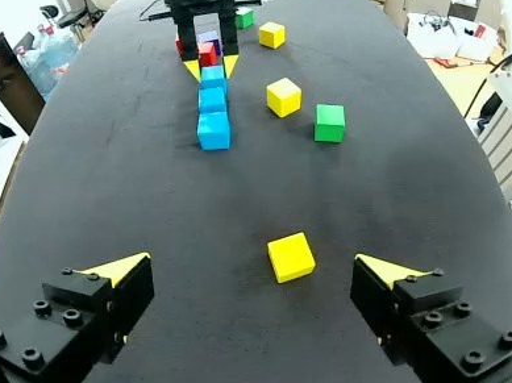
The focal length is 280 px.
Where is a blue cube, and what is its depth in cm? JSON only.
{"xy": [213, 124], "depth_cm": 29.3}
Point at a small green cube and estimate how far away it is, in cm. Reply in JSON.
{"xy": [331, 125], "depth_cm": 28.1}
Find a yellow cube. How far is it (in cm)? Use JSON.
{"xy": [288, 253], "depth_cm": 20.8}
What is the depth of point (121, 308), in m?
0.077
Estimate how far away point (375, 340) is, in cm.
17.8
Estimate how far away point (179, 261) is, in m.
0.236
